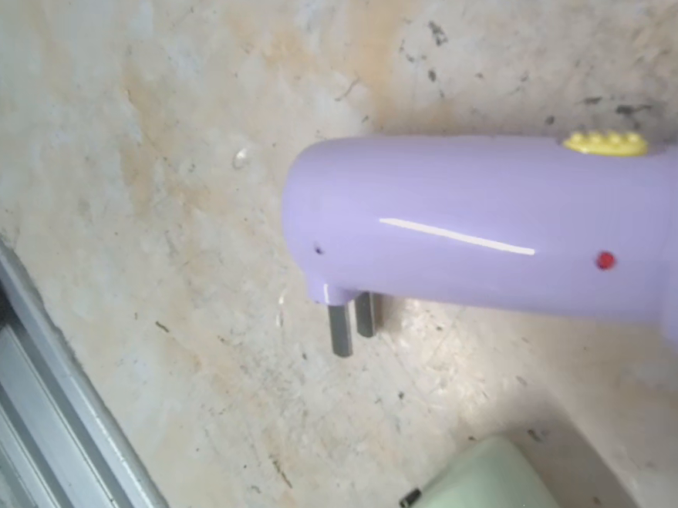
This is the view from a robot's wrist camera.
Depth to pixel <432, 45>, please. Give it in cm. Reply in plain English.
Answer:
The depth is 13.6 centimetres.
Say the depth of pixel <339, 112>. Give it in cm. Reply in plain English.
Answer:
Roughly 15.3 centimetres.
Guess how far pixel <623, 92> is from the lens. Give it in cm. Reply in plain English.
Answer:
Roughly 11.2 centimetres.
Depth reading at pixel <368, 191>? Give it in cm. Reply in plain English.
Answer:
Somewhere near 11.7 centimetres.
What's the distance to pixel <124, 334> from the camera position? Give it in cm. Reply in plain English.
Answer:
About 21.0 centimetres from the camera.
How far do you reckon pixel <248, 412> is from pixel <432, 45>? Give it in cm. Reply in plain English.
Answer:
Close to 12.4 centimetres.
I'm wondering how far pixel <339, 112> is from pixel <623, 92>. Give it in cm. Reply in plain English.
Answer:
That's roughly 7.7 centimetres.
